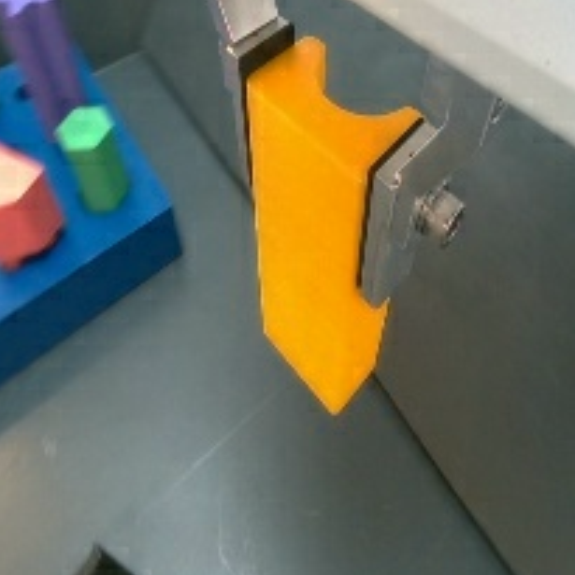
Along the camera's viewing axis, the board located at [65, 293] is 35.1 cm out.
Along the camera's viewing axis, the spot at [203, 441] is 33.7 cm out.
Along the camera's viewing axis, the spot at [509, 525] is 29.1 cm out.
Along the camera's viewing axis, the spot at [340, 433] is 34.1 cm out.
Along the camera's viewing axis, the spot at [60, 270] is 34.4 cm out.
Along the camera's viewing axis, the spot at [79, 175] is 34.8 cm out.
